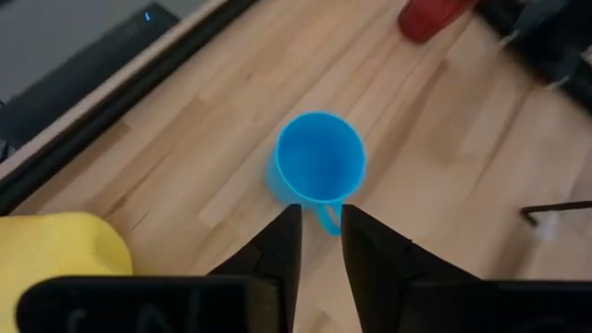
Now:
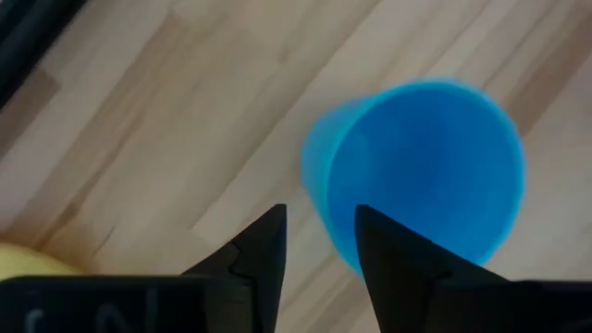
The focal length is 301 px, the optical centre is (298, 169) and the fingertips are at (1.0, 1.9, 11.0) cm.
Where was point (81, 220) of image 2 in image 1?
[128, 207]
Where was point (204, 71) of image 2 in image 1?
[211, 125]
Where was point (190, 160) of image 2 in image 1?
[199, 172]
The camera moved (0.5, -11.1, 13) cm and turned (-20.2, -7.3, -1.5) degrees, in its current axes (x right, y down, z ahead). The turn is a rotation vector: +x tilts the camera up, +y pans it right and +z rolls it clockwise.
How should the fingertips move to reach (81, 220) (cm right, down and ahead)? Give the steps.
Same point in image 1: (128, 207)
Lens distortion: small
Corrected for the turn = (128, 207) rotated by (20.2, 7.3, 1.5) degrees = (173, 96)
Parallax in y = 96 − 220 = -124 px
Pixels from centre = 96 − 169 = -73 px
Depth = (focal length × move down − pixels from centre × move ahead) / parallax = (301 × (-11.1) − (-73) × 13) / (-124) = (-3341.1 − (-949)) / (-124) = -2392.1 / (-124) = 19.3 cm
Right of the camera ≈ -14.1 cm
Down from the camera ≈ 3.3 cm
Offset = (right, down, depth) − fingertips = (-14.1, 3.3, 19.3) − (1.0, 1.9, 11.0) = (-15.1, 1.4, 8.3) cm
Would the fingertips close on that exact spot? no
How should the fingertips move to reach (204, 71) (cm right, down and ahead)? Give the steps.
Same point in image 1: (211, 125)
Lens distortion: small
Corrected for the turn = (211, 125) rotated by (20.2, 7.3, 1.5) degrees = (246, 7)
Parallax in y = 7 − 71 = -64 px
Pixels from centre = 7 − 169 = -162 px
Depth = (focal length × move down − pixels from centre × move ahead) / parallax = (301 × (-11.1) − (-162) × 13) / (-64) = (-3341.1 − (-2106)) / (-64) = -1235.1 / (-64) = 19.3 cm
Right of the camera = (x − centre x) × depth / focal length = (204 − 298) × 19.3 / 301 = -6.0 cm
Down from the camera = (y − centre y) × depth / focal length = (71 − 169) × 19.3 / 301 = -6.3 cm
Offset = (right, down, depth) − fingertips = (-6.0, -6.3, 19.3) − (1.0, 1.9, 11.0) = (-7.0, -8.2, 8.3) cm
Would the fingertips close on that exact spot? no
